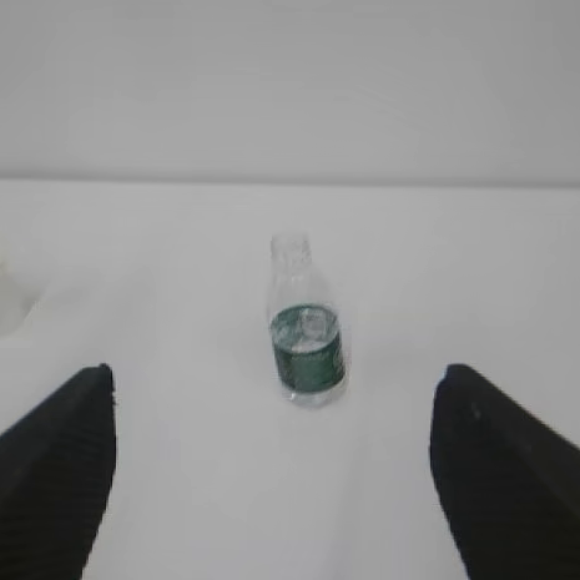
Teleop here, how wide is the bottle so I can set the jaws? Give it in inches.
2.2 inches

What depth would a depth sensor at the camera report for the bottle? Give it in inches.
18.8 inches

